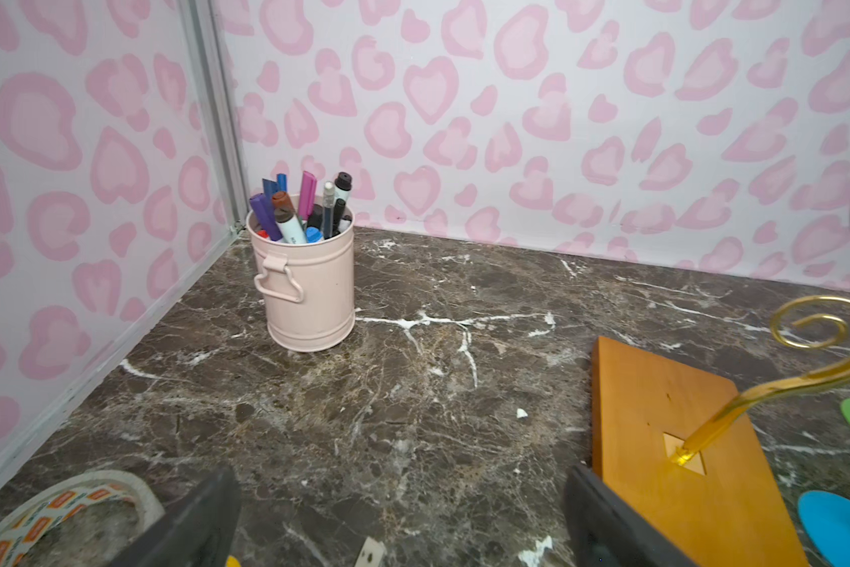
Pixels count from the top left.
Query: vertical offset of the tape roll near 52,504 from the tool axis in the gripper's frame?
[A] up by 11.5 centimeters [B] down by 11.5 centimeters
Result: B
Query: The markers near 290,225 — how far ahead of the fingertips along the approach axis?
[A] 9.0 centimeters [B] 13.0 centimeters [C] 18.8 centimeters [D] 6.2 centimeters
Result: C
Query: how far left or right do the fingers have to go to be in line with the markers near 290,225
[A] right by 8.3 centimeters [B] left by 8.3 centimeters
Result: B
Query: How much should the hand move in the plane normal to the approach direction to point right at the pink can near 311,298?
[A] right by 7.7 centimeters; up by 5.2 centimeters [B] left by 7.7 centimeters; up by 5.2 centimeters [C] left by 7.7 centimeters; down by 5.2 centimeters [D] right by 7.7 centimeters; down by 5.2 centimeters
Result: C
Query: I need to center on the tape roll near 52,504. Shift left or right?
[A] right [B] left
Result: B
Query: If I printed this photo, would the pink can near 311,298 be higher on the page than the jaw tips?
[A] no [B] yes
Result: B
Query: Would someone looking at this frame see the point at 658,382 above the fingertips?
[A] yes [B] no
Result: A
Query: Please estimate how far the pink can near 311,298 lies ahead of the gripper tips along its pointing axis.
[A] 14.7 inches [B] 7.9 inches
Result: B
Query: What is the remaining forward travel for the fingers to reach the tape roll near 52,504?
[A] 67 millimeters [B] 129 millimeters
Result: A
